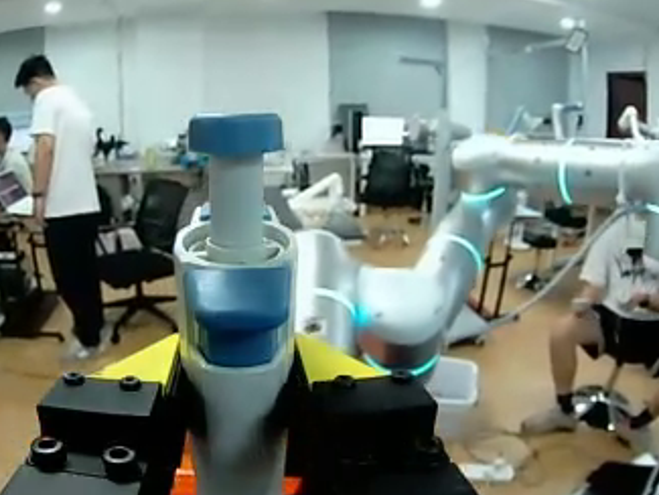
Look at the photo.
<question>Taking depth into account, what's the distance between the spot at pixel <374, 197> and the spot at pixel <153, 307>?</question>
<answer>2.36 m</answer>
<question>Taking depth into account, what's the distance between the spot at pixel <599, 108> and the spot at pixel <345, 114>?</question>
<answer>4.15 m</answer>
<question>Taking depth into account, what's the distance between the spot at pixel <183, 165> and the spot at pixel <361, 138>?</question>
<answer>2.33 m</answer>
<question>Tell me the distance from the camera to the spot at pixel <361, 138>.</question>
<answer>5.20 m</answer>
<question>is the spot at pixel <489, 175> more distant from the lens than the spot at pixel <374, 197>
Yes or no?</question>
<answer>no</answer>
